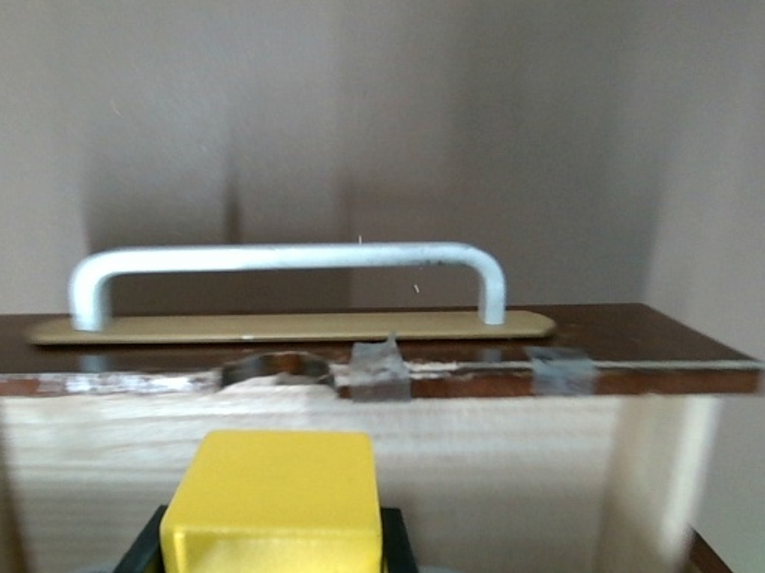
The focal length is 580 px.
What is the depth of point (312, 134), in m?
0.348
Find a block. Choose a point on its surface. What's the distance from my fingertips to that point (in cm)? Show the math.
Where the fingertips would meet: at (281, 539), depth ≈ 16.4 cm
Block: at (270, 557), depth ≈ 12.8 cm
Forward = object depth - fingertip depth = 12.8 - 16.4 = -3.6 cm
Right of the fingertips ≈ 0.0 cm
Down from the fingertips ≈ -0.9 cm
Distance = √(forward² + right² + down²) = √((-3.6)² + 0.0² + (-0.9)²) = 3.7 cm
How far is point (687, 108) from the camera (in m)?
0.337
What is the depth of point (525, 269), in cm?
37.2
